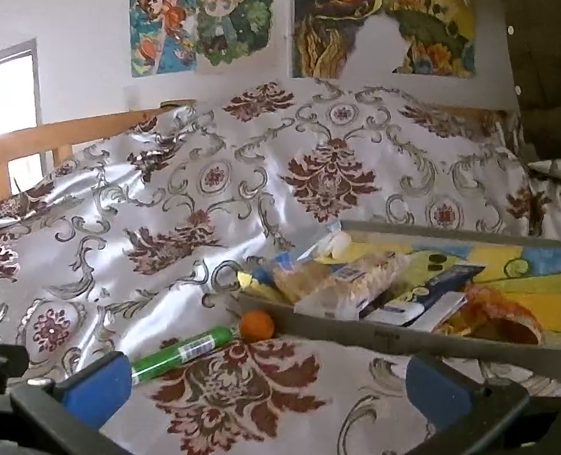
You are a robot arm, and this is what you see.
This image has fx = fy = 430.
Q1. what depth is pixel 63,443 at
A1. 0.059 metres

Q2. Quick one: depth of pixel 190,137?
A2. 0.883 metres

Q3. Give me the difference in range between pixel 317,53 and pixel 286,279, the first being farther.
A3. 0.731 metres

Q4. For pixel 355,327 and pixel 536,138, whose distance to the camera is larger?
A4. pixel 536,138

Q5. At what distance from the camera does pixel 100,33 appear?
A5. 1.351 metres

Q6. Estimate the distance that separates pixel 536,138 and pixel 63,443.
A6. 0.976 metres

